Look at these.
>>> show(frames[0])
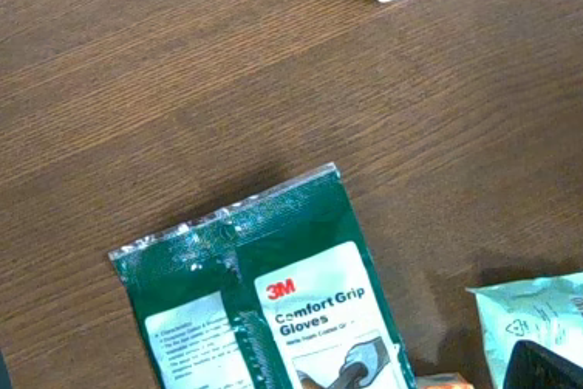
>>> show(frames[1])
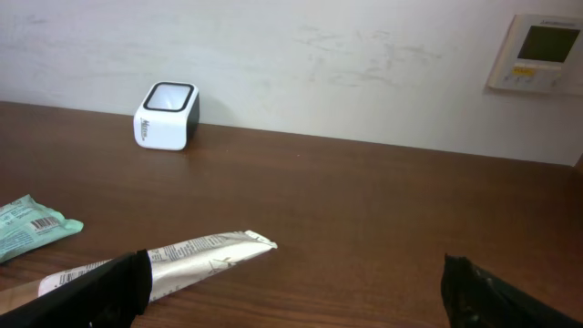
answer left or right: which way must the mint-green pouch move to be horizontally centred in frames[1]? right
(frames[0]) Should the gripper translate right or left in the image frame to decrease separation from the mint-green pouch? right
